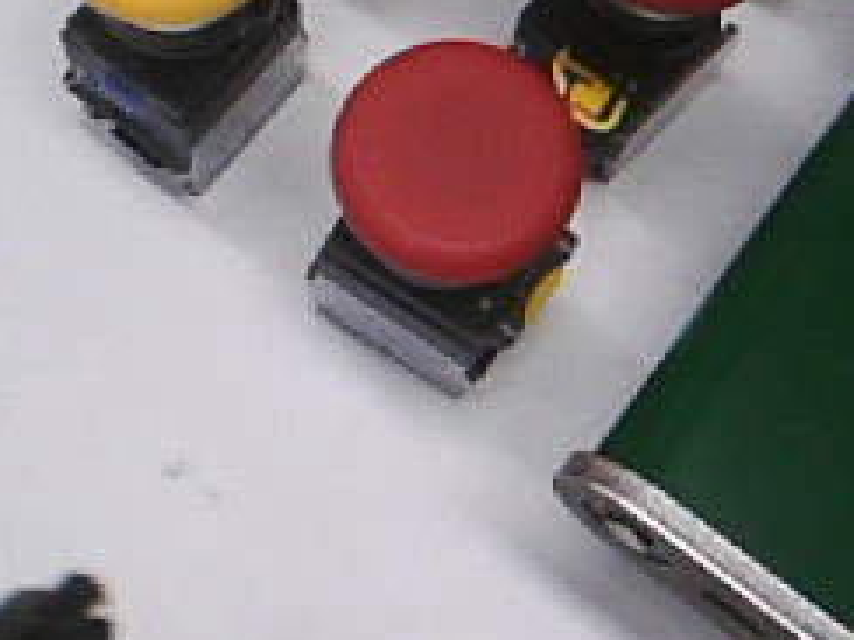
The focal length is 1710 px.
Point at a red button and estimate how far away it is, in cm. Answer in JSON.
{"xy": [453, 138], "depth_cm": 25.4}
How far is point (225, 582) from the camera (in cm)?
30.7
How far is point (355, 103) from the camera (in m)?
0.256
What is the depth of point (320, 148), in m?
0.333
